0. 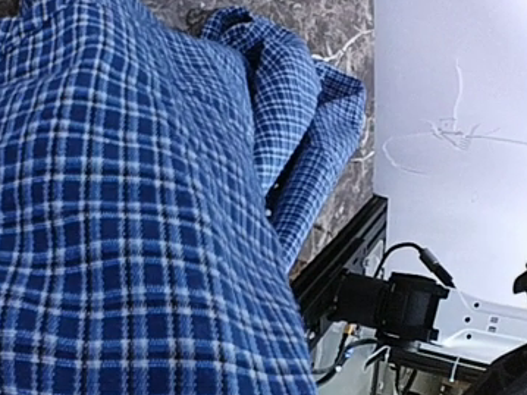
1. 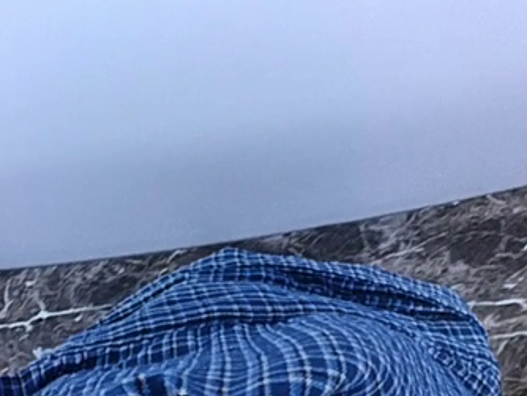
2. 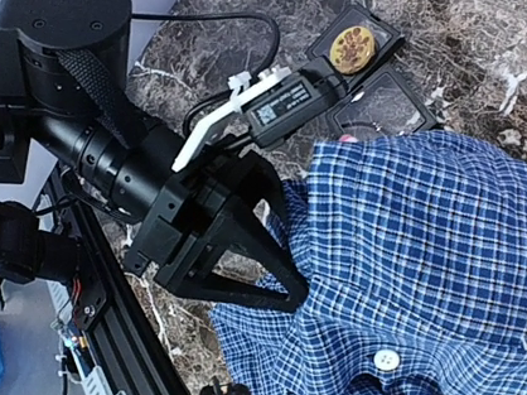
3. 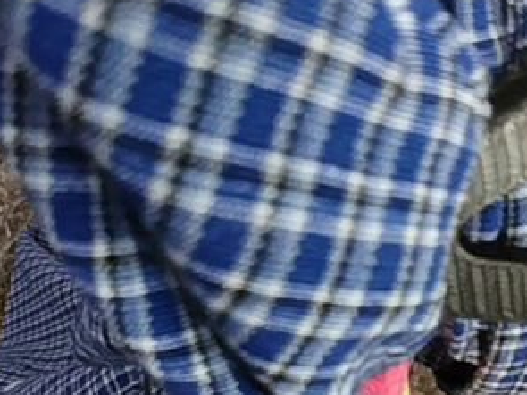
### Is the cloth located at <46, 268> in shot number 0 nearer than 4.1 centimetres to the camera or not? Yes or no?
no

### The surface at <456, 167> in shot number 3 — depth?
roughly 6.6 centimetres

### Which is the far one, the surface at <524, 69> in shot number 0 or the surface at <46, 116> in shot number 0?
the surface at <524, 69> in shot number 0

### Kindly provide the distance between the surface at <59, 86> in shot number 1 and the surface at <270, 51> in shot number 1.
roughly 23.0 centimetres

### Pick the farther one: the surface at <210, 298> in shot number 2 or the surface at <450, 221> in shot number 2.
the surface at <210, 298> in shot number 2

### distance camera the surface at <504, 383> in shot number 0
roughly 13.8 centimetres

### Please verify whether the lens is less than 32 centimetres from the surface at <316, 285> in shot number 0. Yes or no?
no

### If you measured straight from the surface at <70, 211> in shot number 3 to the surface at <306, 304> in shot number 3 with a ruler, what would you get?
roughly 2.7 centimetres

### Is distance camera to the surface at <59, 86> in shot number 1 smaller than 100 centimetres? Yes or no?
yes

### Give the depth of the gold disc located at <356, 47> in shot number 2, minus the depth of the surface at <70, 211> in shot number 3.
27.6 centimetres

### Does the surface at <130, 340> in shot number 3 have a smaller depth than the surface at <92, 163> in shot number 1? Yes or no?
yes

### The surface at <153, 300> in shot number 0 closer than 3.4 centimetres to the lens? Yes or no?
no

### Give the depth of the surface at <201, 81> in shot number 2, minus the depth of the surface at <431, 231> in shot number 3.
41.2 centimetres

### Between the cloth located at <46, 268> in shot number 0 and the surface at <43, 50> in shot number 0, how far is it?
roughly 6.3 centimetres

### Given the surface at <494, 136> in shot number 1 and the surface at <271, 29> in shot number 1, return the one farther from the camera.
the surface at <494, 136> in shot number 1

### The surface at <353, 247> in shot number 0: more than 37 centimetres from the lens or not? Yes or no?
yes

